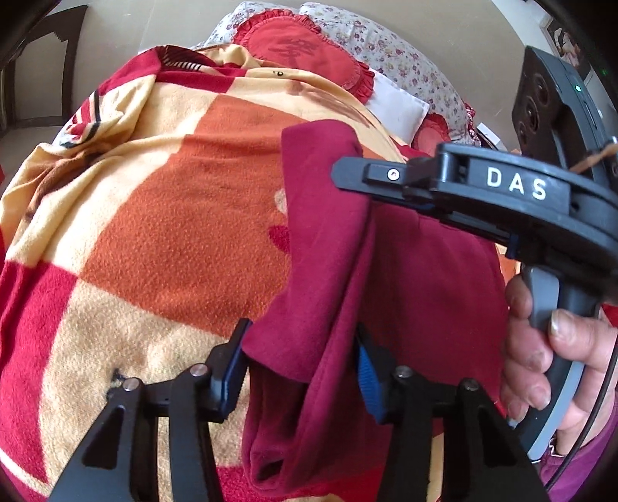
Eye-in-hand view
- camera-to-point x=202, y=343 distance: 0.12 m.
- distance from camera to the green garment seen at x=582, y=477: Not in the image.
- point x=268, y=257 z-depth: 0.16 m.
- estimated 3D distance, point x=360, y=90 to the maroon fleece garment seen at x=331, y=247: 0.68 m.
